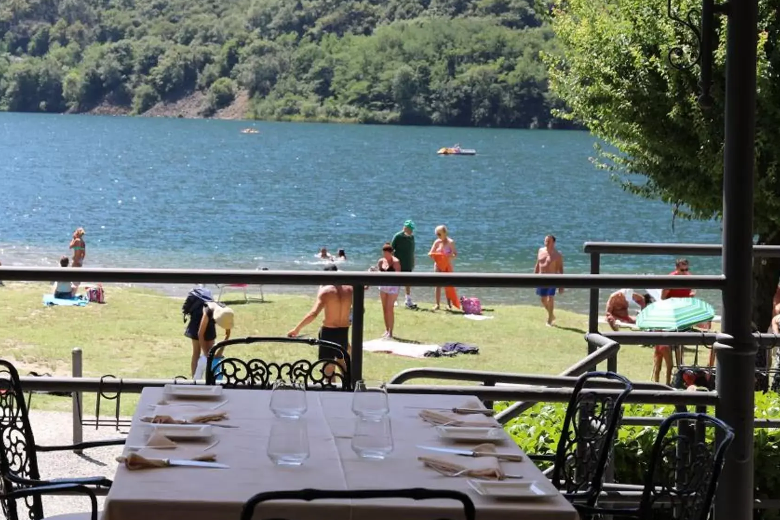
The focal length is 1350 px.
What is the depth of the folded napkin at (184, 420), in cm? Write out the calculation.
Opposite edges: (141, 420), (227, 417)
Actual span ≈ 21.5 cm
Apparent span = √((227 - 141)² + (420 - 417)²) = 86 px
Distance from the camera = focal length × actual span / apparent span = 1350 × 21.5 / 86 = 337.5 cm
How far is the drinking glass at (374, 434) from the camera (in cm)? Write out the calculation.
Opposite edges: (372, 417), (372, 458)
Actual span ≈ 9.7 cm
Apparent span = 458 - 417 = 41 px
Distance from the camera = focal length × actual span / apparent span = 1350 × 9.7 / 41 = 319.4 cm
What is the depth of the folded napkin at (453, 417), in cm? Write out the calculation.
Opposite edges: (419, 416), (494, 421)
Actual span ≈ 19.4 cm
Apparent span = √((494 - 419)² + (421 - 416)²) = 75 px
Distance from the camera = focal length × actual span / apparent span = 1350 × 19.4 / 75 = 349.2 cm
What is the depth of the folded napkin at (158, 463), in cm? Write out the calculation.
Opposite edges: (118, 461), (214, 459)
Actual span ≈ 20.6 cm
Apparent span = √((214 - 118)² + (461 - 459)²) = 96 px
Distance from the camera = focal length × actual span / apparent span = 1350 × 20.6 / 96 = 289.7 cm
